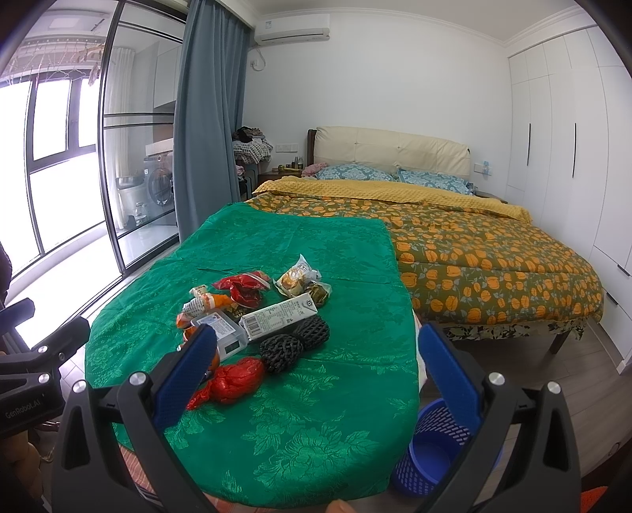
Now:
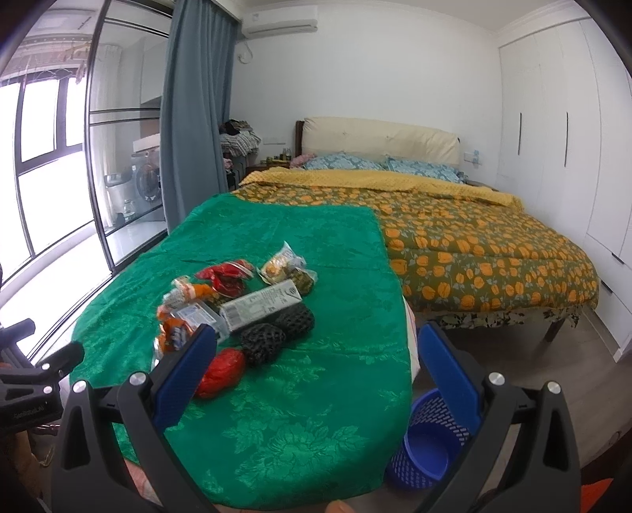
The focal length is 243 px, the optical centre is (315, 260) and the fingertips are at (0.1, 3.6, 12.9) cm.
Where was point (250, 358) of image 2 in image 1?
[269, 367]
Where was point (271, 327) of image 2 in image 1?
[290, 338]
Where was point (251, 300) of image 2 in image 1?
[270, 312]
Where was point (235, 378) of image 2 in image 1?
[255, 386]
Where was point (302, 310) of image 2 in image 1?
[318, 322]
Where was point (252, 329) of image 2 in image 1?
[272, 339]
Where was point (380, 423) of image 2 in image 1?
[389, 429]
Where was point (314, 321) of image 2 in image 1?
[329, 332]
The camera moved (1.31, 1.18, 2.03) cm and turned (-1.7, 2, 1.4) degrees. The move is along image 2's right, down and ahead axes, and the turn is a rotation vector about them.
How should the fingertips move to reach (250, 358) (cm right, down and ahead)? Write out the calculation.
In image 1: (269, 367)
Lens distortion: too large to triangulate
Depth: about 27.5 cm
Right of the camera: about -8.1 cm
Down from the camera: about 12.1 cm
From the fingertips = (right, down, depth) - fingertips = (-8.1, 12.1, 27.5) - (0.1, 3.6, 12.9) = (-8.2, 8.5, 14.6) cm
Would the fingertips close on that exact spot? no
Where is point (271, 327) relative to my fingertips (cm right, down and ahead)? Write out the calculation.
In image 1: (290, 338)
Lens distortion: small
Without the rotation = (290, 338) rotated by (1.7, -2, -1.4) degrees = (283, 331)
Disparity in x = 283 - 271 = 12 px
Pixels from centre = 283 - 315 = -32 px
Depth = (focal length * move right - pixels from centre * move ahead) / disparity = (243 * 1.31 - (-32) * 2.03) / 12 = (318.33 - (-64.96)) / 12 = 383.29 / 12 = 31.9 cm
Right of the camera: about -6.0 cm
Down from the camera: about 9.1 cm
From the fingertips = (right, down, depth) - fingertips = (-6.0, 9.1, 31.9) - (0.1, 3.6, 12.9) = (-6.1, 5.5, 19.0) cm
Would the fingertips close on that exact spot? no
